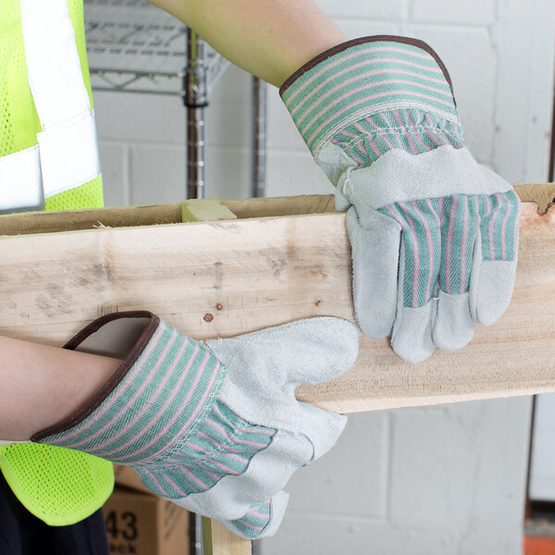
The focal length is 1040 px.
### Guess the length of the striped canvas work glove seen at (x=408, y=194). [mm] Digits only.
225

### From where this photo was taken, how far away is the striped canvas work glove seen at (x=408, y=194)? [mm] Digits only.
695

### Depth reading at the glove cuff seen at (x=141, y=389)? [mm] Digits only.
676

